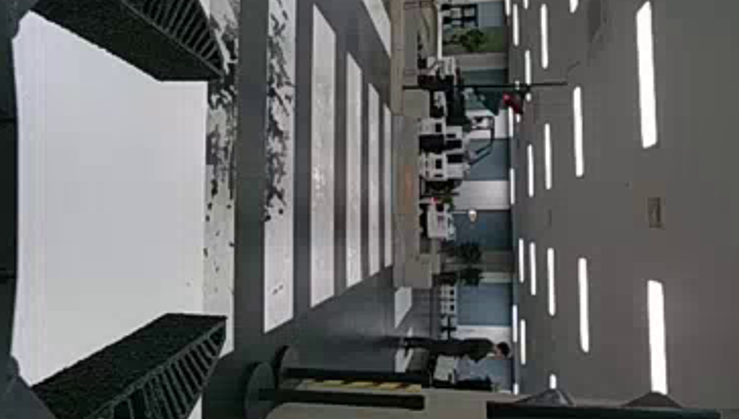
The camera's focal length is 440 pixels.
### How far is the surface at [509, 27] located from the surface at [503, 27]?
About 0.2 m.

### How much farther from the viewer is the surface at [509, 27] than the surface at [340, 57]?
By about 8.4 m.

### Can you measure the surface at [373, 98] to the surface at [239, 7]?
About 3.2 m, straight-line.

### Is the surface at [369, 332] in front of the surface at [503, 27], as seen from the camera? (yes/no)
Yes

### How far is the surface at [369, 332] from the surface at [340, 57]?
~2.9 m

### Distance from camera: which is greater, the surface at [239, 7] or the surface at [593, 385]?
Probably the surface at [593, 385].

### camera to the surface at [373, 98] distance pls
About 5.3 m.

